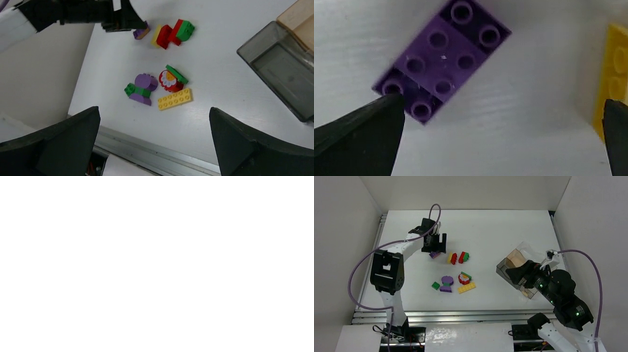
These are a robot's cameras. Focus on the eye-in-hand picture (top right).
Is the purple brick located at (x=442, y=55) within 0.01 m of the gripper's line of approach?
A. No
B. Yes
A. No

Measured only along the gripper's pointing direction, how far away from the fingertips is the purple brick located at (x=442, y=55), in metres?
0.028 m

